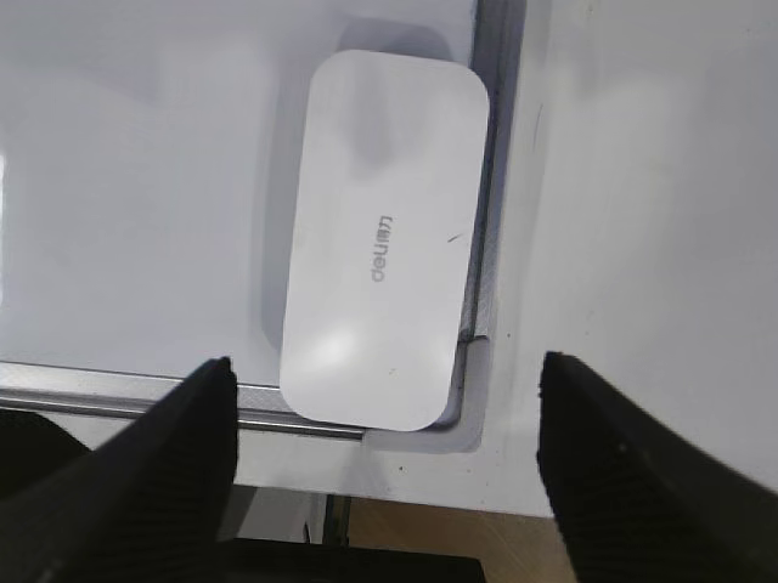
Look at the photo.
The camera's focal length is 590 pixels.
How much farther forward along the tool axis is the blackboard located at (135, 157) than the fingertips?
5.4 in ahead.
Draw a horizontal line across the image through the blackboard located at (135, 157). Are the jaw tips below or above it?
In the image, the jaw tips are below the blackboard located at (135, 157).
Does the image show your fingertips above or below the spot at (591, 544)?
In the image, the fingertips are above the spot at (591, 544).
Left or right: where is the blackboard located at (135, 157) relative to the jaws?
Left!
